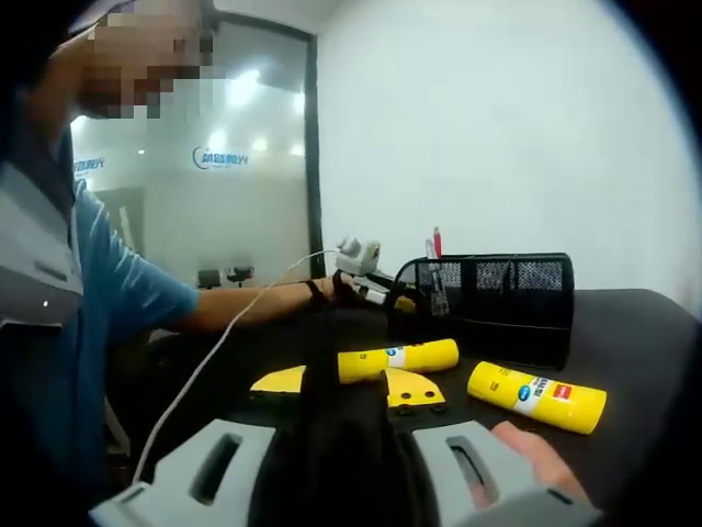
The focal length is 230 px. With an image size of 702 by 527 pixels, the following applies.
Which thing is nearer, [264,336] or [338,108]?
[264,336]

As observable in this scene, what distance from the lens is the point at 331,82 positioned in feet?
2.947

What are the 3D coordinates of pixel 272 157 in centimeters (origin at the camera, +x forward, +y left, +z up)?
(91.9, 33.3, 46.6)

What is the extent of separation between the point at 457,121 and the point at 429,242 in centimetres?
44.0

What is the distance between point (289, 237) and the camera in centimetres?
99.1

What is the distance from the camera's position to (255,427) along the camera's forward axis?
0.177 ft

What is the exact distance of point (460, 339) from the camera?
0.231m

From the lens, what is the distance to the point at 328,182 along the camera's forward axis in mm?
981

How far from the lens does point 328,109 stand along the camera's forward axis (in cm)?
93.8

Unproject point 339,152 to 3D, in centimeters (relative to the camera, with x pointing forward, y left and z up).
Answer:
(91.1, 3.5, 47.0)

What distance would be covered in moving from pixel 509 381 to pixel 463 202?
1.790ft

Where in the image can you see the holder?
(494,307)

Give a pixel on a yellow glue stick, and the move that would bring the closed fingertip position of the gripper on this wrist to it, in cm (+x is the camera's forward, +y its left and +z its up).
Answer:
(397, 358), offset (6.2, -3.3, -2.9)

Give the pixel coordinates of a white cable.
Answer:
(203, 363)

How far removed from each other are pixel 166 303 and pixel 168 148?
2.579 feet

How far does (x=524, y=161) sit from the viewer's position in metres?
0.409

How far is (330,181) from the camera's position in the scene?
0.971m

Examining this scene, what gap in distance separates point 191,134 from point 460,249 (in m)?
1.061

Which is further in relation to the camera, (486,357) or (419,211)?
(419,211)

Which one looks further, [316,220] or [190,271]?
[316,220]
